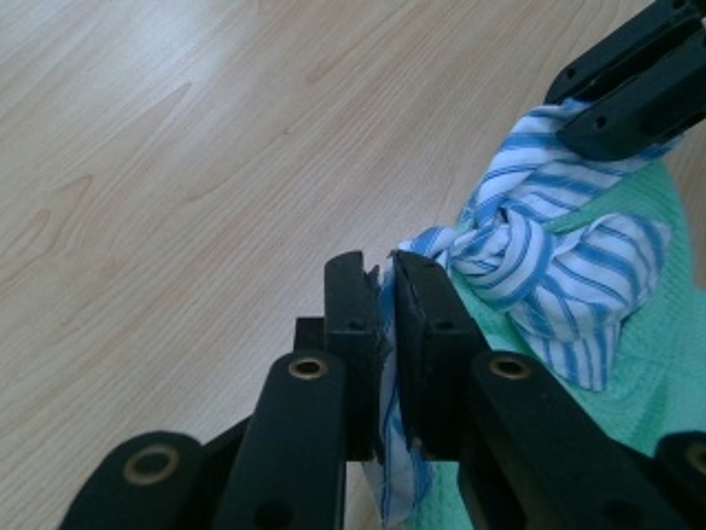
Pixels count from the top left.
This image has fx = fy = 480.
**Question:** From this vantage point, how far off is the point at [643, 182]?
[A] 14.8 cm
[B] 31.8 cm
[C] 21.7 cm
**Answer:** A

**Question:** Please compute the straight-line distance between the point at [643, 182] and the point at [268, 338].
[A] 13.9 cm
[B] 9.5 cm
**Answer:** A

**Question:** Say whether the point at [268, 338] sits closer to the lens than the point at [219, 460] does.
[A] Yes
[B] No
**Answer:** B

